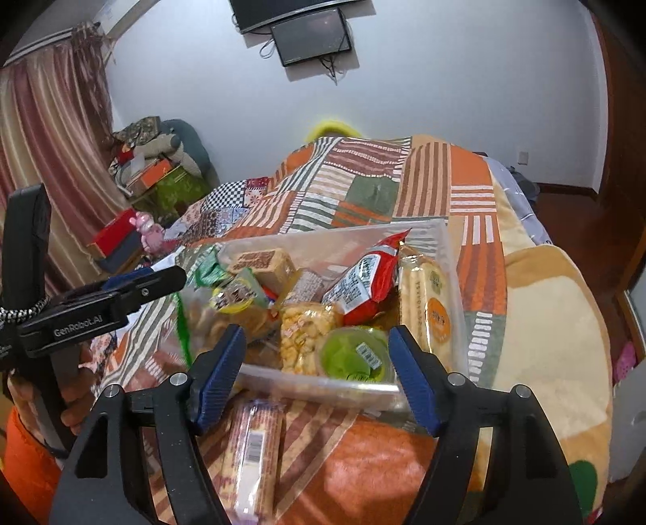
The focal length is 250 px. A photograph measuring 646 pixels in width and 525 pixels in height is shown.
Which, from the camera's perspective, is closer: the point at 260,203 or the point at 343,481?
the point at 343,481

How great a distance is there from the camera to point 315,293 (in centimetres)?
24.2

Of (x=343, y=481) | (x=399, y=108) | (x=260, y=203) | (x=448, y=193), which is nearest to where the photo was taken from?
(x=343, y=481)

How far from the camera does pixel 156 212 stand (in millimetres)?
1381

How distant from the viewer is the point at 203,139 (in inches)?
58.12

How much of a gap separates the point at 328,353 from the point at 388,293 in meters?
0.061

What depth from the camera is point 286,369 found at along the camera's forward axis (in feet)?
0.642

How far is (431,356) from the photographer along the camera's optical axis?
84 mm

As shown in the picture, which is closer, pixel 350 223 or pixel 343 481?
pixel 343 481

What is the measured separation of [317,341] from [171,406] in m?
0.134

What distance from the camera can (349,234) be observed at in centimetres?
24.6

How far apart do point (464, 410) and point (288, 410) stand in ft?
0.583

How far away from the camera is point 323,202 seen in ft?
1.705

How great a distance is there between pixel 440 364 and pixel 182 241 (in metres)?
1.040

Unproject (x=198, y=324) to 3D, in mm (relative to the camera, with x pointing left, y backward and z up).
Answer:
(86, -165, -41)

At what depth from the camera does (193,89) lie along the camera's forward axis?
121.2 cm

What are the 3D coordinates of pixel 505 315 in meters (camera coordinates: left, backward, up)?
(-0.175, -0.179, -0.044)

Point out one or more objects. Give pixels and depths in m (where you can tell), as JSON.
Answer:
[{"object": "green jelly cup", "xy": [351, 355], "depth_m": 0.160}, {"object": "striped wafer pack", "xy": [252, 456], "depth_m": 0.146}, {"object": "clear plastic bin", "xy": [450, 258]}, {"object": "red packet", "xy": [363, 282], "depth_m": 0.190}, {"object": "long cracker pack", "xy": [427, 299], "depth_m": 0.151}]
